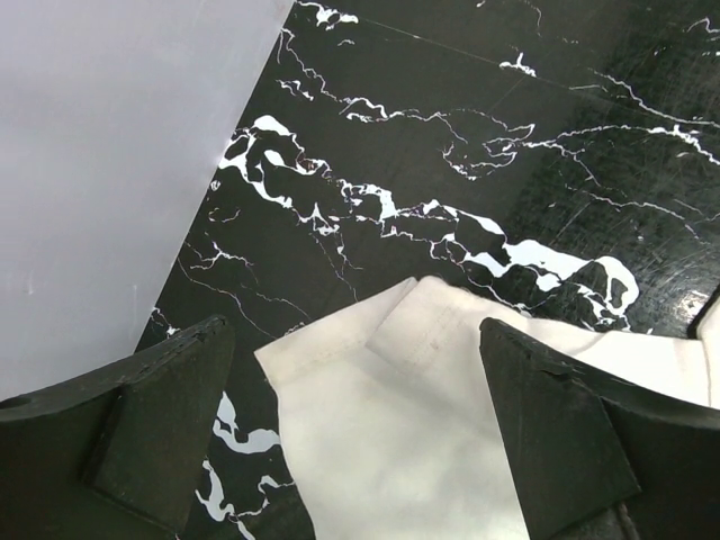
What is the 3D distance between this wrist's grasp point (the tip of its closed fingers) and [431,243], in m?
0.066

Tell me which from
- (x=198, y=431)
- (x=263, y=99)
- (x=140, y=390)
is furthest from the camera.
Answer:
(x=263, y=99)

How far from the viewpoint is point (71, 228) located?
0.668 ft

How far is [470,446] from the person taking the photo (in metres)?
0.182

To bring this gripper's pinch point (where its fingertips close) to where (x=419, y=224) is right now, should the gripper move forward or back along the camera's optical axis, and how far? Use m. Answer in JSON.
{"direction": "forward", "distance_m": 0.050}

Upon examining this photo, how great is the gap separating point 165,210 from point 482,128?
6.71 inches

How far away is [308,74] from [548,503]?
21.7cm

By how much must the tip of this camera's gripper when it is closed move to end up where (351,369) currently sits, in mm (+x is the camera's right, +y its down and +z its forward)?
(-3, 25, 55)

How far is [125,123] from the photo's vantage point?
20.1 cm

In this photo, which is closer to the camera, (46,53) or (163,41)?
(46,53)

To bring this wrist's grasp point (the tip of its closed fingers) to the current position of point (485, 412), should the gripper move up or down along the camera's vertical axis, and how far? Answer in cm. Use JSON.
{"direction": "down", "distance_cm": 3.5}

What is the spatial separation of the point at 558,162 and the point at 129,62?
18.7 centimetres

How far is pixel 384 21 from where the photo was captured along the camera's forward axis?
0.703ft

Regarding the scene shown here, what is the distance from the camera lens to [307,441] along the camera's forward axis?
20.8 centimetres

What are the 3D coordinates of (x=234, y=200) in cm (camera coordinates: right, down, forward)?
(-7.1, -4.1, 24.6)

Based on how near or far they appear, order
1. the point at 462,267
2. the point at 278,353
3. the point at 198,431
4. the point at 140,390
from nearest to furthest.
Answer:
the point at 140,390 → the point at 198,431 → the point at 462,267 → the point at 278,353

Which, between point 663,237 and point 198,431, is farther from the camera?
point 663,237

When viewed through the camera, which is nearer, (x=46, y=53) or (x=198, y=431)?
(x=198, y=431)

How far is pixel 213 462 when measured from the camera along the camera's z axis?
0.240m

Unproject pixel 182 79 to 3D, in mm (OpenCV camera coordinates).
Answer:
(-87, -95, 212)

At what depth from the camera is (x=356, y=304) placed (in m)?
0.209

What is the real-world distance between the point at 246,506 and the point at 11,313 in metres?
0.148

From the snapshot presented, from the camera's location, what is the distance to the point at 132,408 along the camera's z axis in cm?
8.3

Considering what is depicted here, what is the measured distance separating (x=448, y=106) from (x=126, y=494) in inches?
7.27

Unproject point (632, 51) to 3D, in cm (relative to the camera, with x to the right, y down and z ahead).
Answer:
(10.5, -8.6, 16.7)

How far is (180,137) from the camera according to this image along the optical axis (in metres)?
0.226

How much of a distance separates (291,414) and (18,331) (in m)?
0.136
